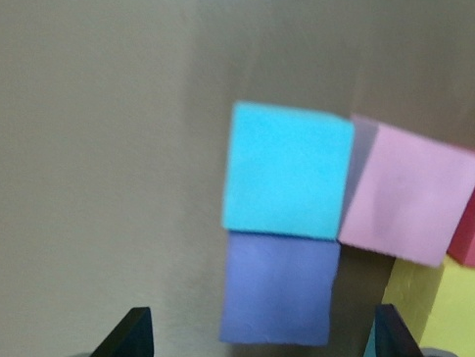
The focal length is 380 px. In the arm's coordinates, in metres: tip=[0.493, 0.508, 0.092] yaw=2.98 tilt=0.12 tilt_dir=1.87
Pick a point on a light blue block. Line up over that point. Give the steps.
Light blue block: pixel (290, 154)
Where the gripper would land: (264, 279)
Error right in the picture ≈ 0.014 m
Error up in the picture ≈ 0.062 m
Picture right, in the arm's axes = (cos(yaw), sin(yaw)) = (cos(2.98), sin(2.98)) = (-0.987, 0.161)
Picture up, in the arm's axes = (-sin(yaw), cos(yaw)) = (-0.161, -0.987)
Move = error right * picture right + error up * picture up = 0.014 * (-0.987, 0.161) + 0.062 * (-0.161, -0.987) = (-0.024, -0.059) m
New position = tip + move = (0.493, 0.508) + (-0.024, -0.059) = (0.469, 0.449) m
Length of the move = sqrt((-0.024)^2 + (-0.059)^2) = 0.064 m
Lined up already (within 0.02 m)? 0.064 >= 0.02, so no
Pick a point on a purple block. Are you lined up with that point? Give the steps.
Purple block: pixel (279, 277)
Where the gripper would land: (264, 279)
Error right in the picture ≈ 0.008 m
Error up in the picture ≈ 0.001 m
Picture right, in the arm's axes = (cos(yaw), sin(yaw)) = (cos(2.98), sin(2.98)) = (-0.987, 0.161)
Picture up, in the arm's axes = (-sin(yaw), cos(yaw)) = (-0.161, -0.987)
Move = error right * picture right + error up * picture up = 0.008 * (-0.987, 0.161) + 0.001 * (-0.161, -0.987) = (-0.008, 0.000) m
New position = tip + move = (0.493, 0.508) + (-0.008, 0.000) = (0.485, 0.508) m
Length of the move = sqrt((-0.008)^2 + 0.000^2) = 0.008 m
Lined up (within 0.02 m)? 0.008 < 0.02, so yes
